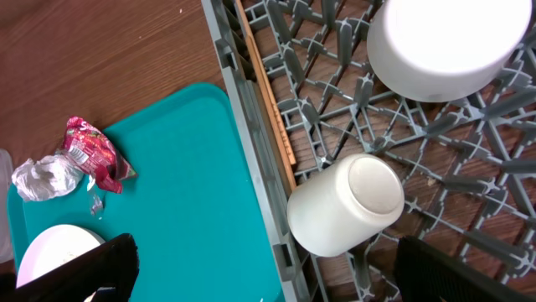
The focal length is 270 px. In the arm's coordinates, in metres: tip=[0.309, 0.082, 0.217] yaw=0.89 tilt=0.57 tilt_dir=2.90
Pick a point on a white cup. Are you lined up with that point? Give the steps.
White cup: at (441, 42)
Spot straight below the gripper: (307, 208)
Error right in the picture ≈ 0.101 m
Error up in the picture ≈ 0.126 m
Picture right, in the arm's axes = (cos(yaw), sin(yaw)) = (cos(0.89), sin(0.89)) = (0.629, 0.777)
Picture up, in the arm's axes = (-sin(yaw), cos(yaw)) = (-0.777, 0.629)
Move = error right × picture right + error up × picture up = 0.101 × (0.629, 0.777) + 0.126 × (-0.777, 0.629) = (-0.034, 0.158) m
Goal = tip + move = (0.309, 0.082) + (-0.034, 0.158) = (0.275, 0.240) m
Length of the move = √((-0.034)² + 0.158²) = 0.162 m
Lined up (within 0.02 m)? 0.162 ≥ 0.02, so no
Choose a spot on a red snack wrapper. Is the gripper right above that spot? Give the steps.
Red snack wrapper: at (90, 151)
Spot straight below the gripper: (307, 208)
Error right in the picture ≈ -0.312 m
Error up in the picture ≈ 0.055 m
Picture right, in the arm's axes = (cos(yaw), sin(yaw)) = (cos(0.89), sin(0.89)) = (0.629, 0.777)
Picture up, in the arm's axes = (-sin(yaw), cos(yaw)) = (-0.777, 0.629)
Move = error right × picture right + error up × picture up = -0.312 × (0.629, 0.777) + 0.055 × (-0.777, 0.629) = (-0.239, -0.208) m
Goal = tip + move = (0.309, 0.082) + (-0.239, -0.208) = (0.070, -0.126) m
Length of the move = √((-0.239)² + (-0.208)²) = 0.317 m
Lined up (within 0.02 m)? 0.317 ≥ 0.02, so no
